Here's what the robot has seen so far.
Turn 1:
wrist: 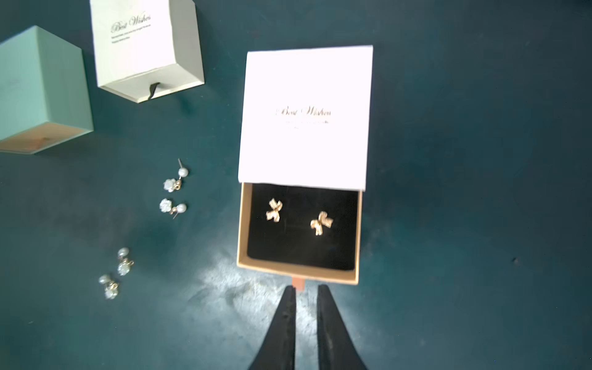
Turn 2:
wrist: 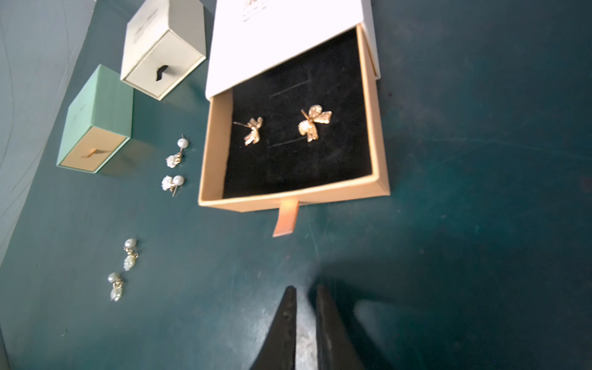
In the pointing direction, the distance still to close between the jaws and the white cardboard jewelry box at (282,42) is 60 mm.
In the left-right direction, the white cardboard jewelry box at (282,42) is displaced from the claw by 9 mm left.
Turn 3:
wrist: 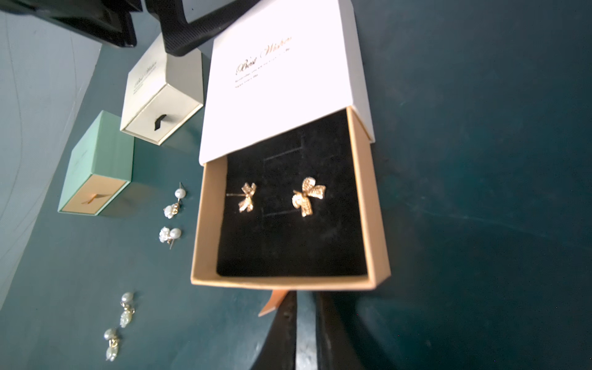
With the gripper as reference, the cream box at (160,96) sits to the left.
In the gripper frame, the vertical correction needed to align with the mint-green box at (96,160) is 4 mm up.
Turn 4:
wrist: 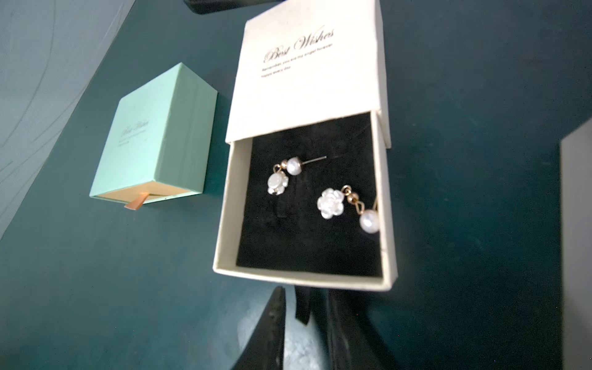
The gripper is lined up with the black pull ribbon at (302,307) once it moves 2 mm right and 12 mm down.
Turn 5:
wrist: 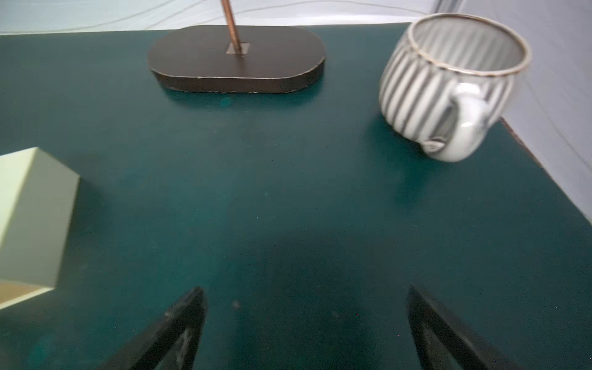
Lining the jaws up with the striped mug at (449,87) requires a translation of 111 mm right and 78 mm up.
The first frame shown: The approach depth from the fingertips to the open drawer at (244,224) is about 72 mm.
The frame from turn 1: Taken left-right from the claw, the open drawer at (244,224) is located 44 mm left.
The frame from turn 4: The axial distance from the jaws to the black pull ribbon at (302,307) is 5 mm.
